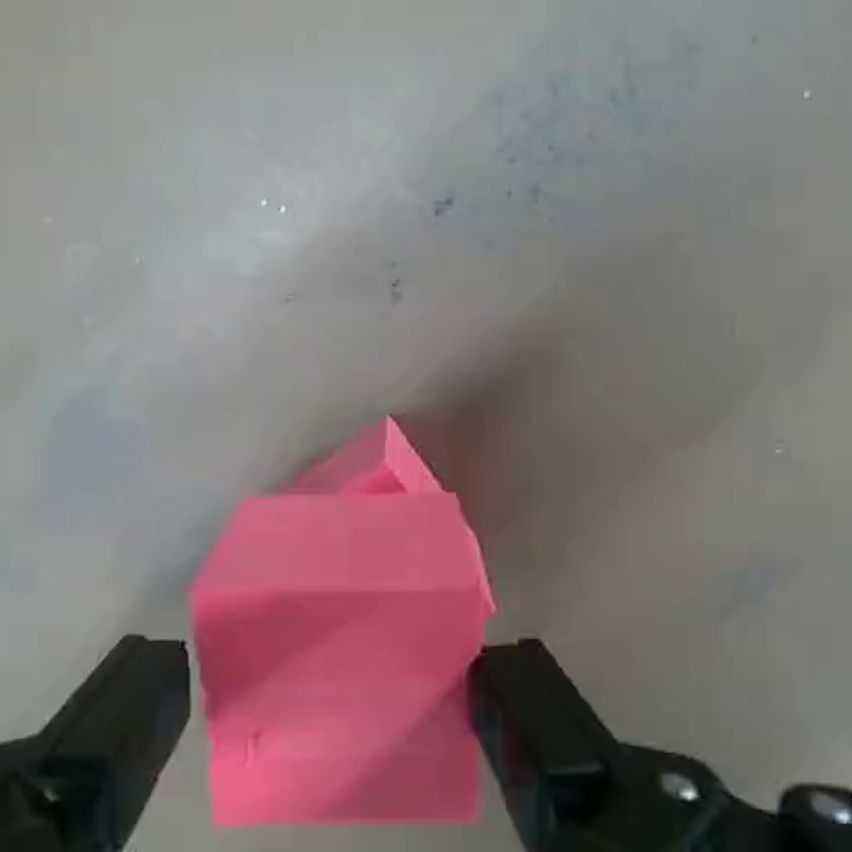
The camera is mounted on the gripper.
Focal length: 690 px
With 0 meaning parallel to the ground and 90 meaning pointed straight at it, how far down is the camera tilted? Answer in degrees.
77
